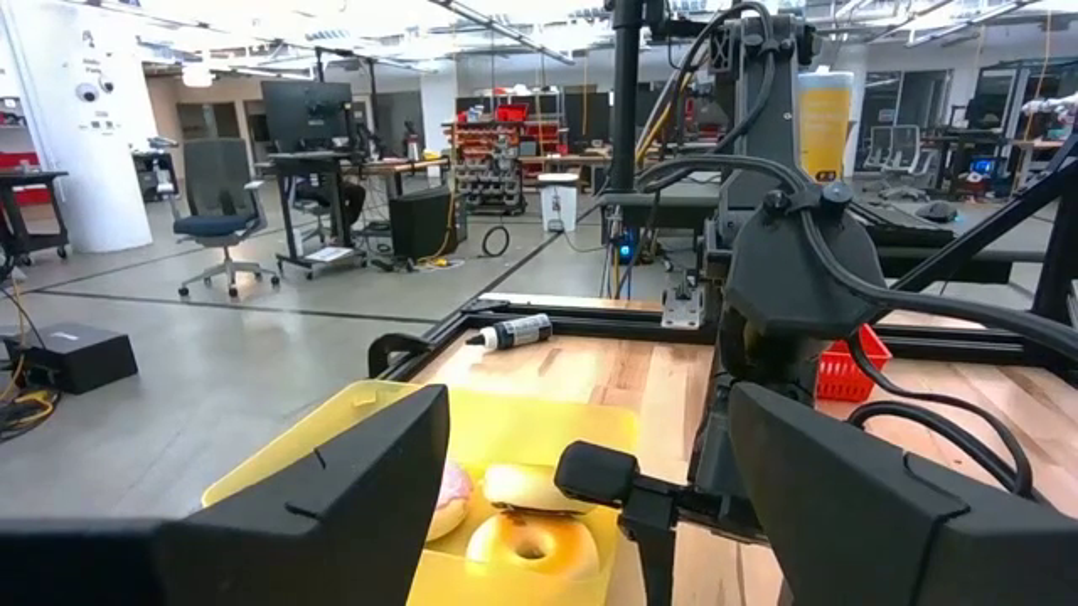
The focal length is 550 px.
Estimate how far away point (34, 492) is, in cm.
185.7
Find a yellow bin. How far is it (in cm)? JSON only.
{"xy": [507, 430], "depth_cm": 46.7}
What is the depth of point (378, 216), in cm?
547.1
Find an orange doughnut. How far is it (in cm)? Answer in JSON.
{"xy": [544, 544], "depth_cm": 34.3}
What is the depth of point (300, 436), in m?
0.453
